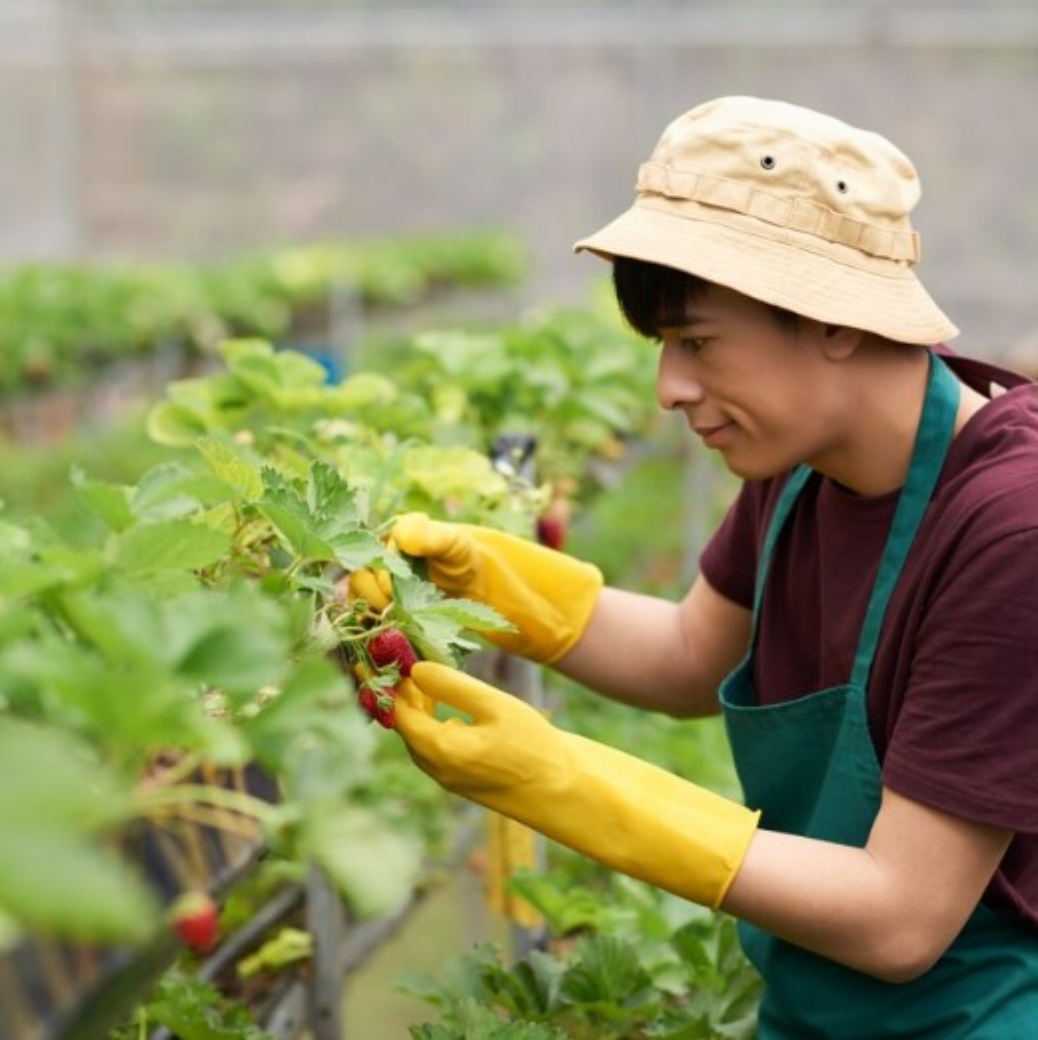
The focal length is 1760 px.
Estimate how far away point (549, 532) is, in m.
2.481
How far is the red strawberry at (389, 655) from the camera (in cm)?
156.1
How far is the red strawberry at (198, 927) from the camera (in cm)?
105.0
